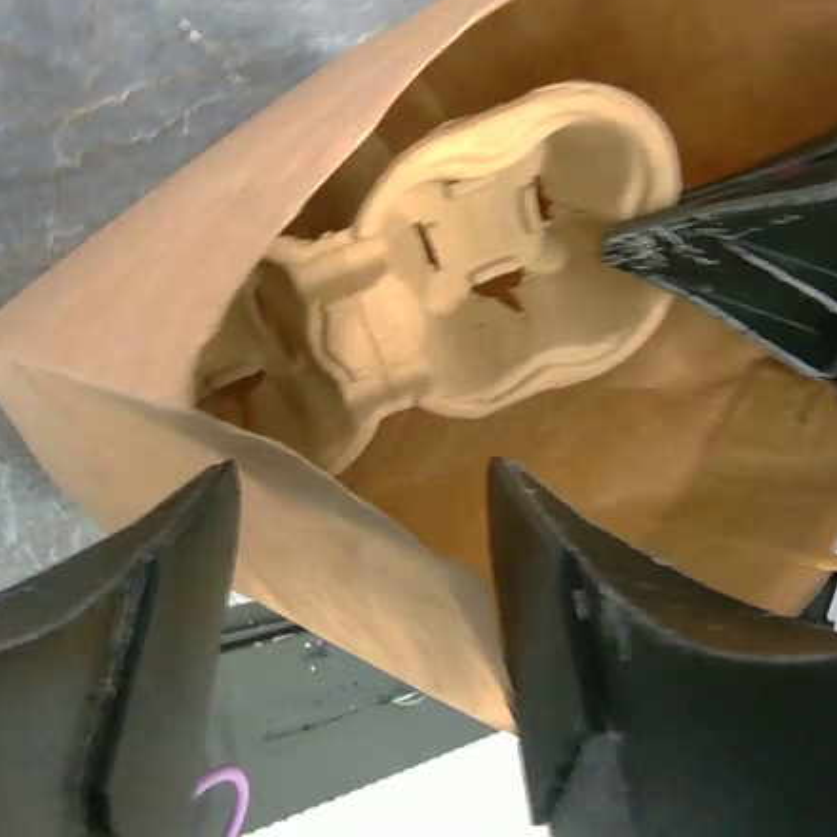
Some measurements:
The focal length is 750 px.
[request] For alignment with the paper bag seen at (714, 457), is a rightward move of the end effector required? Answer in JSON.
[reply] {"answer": true}
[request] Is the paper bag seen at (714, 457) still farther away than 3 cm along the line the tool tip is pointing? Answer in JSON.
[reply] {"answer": true}
